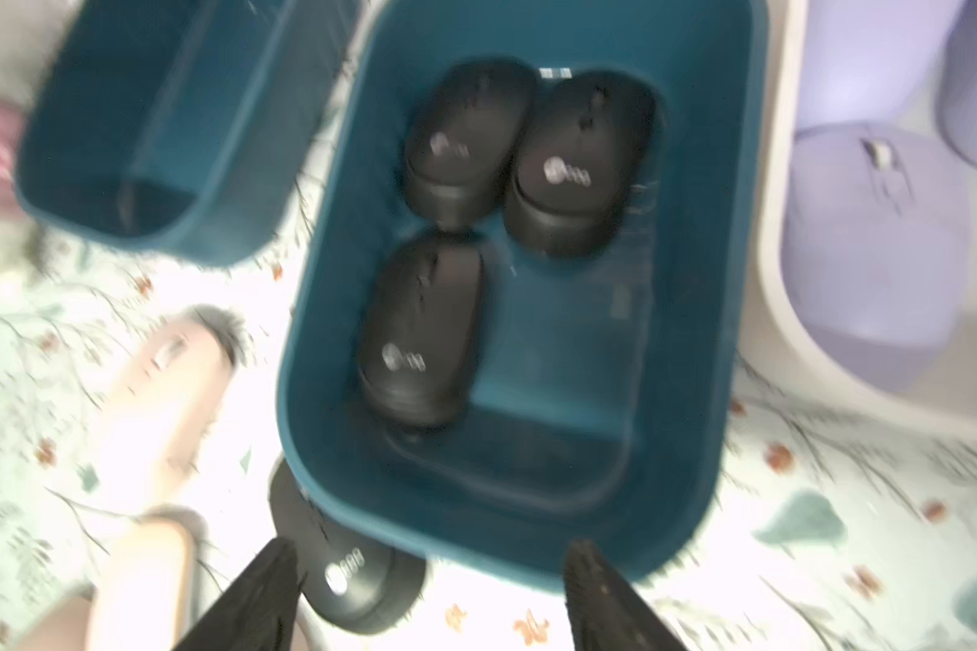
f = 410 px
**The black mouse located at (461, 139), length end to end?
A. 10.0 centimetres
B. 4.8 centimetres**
A

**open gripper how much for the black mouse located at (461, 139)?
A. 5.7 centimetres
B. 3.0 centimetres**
A

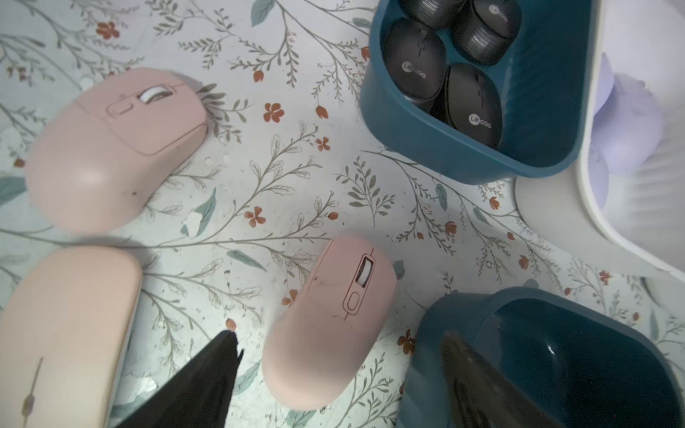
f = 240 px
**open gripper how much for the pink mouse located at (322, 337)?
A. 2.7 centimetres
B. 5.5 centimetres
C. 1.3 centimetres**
B

